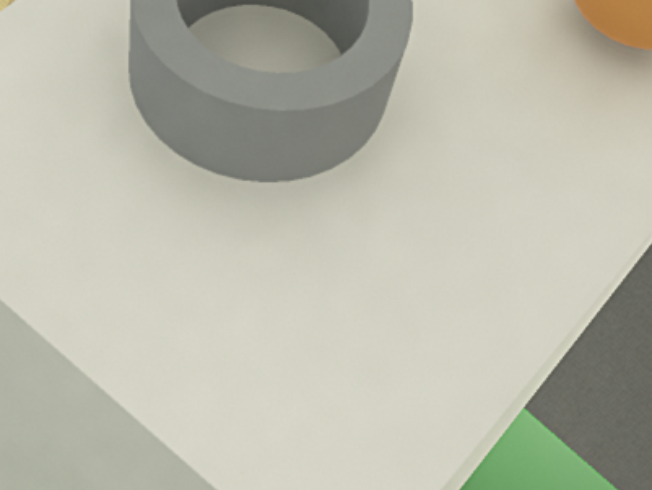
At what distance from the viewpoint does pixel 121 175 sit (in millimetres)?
469

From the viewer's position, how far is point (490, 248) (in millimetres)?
479

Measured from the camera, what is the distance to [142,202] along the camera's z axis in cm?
46.4

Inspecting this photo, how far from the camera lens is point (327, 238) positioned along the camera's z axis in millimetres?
469

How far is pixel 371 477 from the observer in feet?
1.385

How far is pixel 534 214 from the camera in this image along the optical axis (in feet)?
1.610
